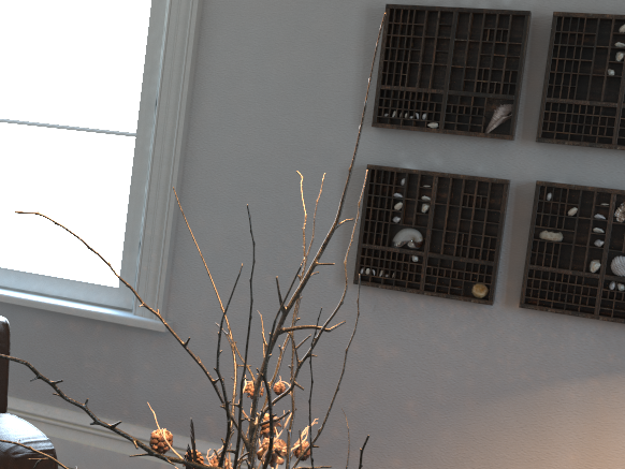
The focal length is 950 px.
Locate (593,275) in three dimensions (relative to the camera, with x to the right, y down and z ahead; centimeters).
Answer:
(88, 13, 310)

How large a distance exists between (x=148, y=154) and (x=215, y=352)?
31.5 inches

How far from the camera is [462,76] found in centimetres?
319

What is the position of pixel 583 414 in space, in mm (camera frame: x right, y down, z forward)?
(869, 582, 3174)

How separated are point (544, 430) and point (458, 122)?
3.44 ft

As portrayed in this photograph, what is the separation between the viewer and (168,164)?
3.53 m

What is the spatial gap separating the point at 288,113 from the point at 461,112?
61cm

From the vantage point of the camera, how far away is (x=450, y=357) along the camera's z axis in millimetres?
3283

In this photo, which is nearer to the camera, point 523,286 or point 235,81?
point 523,286

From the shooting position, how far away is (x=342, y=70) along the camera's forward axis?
132 inches

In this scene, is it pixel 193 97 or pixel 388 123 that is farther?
pixel 193 97

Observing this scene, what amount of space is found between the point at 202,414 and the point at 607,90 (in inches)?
70.7

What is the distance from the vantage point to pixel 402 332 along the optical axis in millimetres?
3324

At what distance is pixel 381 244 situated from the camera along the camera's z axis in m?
3.27

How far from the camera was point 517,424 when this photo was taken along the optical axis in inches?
127

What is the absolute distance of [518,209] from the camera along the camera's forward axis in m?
3.22

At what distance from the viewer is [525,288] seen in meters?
3.15

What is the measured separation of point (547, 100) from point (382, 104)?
0.54m

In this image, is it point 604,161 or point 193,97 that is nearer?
point 604,161

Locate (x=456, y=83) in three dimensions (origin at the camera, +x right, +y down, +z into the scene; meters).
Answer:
(0.48, -0.51, 3.25)

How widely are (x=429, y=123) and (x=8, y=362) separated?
5.23 ft
